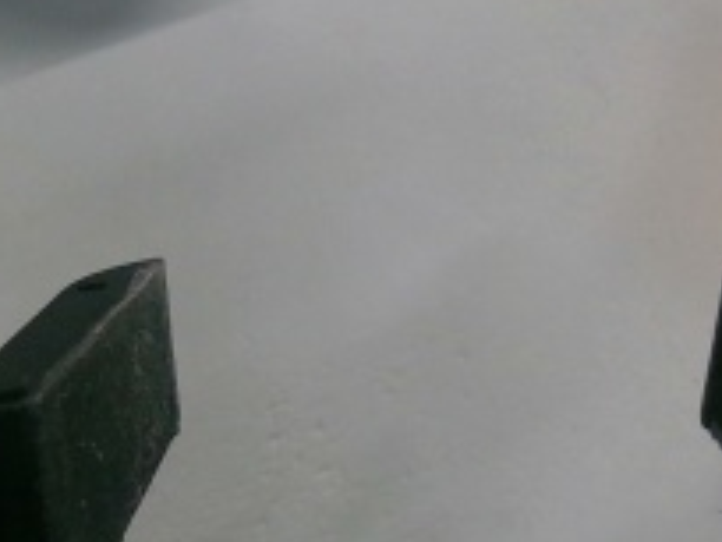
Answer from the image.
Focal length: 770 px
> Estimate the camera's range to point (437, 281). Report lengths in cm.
18.2 cm
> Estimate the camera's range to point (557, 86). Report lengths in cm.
21.8 cm
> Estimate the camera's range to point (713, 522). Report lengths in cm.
15.9 cm
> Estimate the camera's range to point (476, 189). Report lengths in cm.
19.7 cm
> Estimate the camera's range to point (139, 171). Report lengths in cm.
18.9 cm
